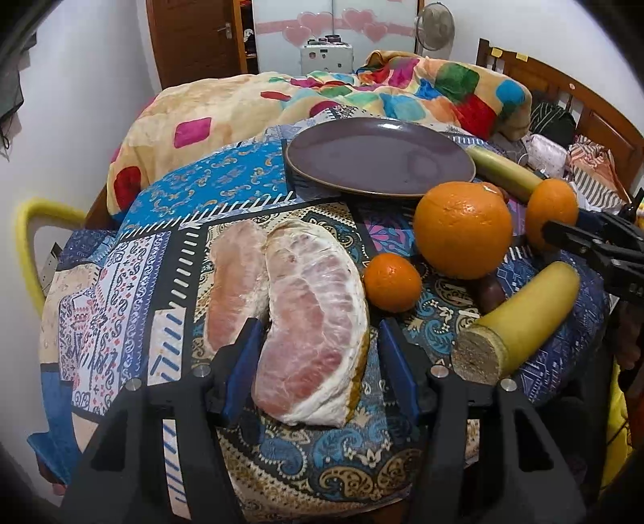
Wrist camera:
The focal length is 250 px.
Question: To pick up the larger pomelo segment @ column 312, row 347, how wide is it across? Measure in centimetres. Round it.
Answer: I'd put it at 5 centimetres.

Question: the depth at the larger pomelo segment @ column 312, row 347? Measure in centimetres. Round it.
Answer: Close to 10 centimetres.

